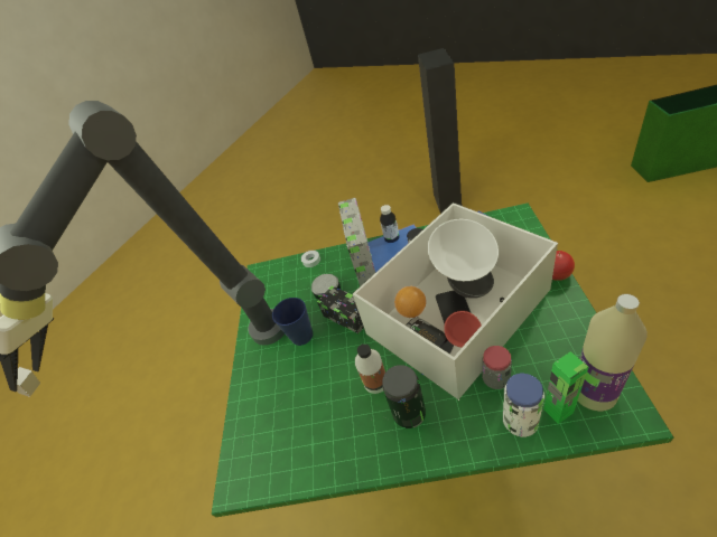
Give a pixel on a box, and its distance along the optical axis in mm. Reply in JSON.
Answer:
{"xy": [565, 386], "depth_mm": 778}

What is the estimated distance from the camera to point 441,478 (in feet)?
2.857

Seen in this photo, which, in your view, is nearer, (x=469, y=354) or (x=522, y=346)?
(x=469, y=354)

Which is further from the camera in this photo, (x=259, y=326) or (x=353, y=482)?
(x=259, y=326)

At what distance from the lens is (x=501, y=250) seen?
45.16 inches

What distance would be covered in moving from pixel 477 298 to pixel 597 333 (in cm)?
41.4

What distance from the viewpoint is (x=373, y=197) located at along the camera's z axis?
110.14 inches

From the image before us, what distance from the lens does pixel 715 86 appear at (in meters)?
2.139

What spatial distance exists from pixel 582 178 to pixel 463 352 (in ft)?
6.841

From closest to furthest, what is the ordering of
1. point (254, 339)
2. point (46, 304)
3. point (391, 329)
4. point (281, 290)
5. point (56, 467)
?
point (46, 304)
point (391, 329)
point (254, 339)
point (281, 290)
point (56, 467)

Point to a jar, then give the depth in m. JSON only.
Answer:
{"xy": [404, 396], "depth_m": 0.838}

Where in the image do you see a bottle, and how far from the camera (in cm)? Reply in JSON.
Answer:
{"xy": [389, 225], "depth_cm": 131.4}

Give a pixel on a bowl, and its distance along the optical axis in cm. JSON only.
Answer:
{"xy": [463, 250], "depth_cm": 109.6}

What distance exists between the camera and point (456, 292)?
1.121m

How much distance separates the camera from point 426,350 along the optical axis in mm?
916

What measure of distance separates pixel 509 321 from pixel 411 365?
25.5 centimetres

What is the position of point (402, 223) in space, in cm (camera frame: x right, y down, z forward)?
(26.8, -27.4, 255.6)

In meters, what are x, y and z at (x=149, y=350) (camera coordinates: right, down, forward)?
(-1.129, 0.445, 2.285)

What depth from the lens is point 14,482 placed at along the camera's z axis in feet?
6.259

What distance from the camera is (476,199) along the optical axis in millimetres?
2558

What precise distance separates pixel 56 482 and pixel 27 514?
140 millimetres
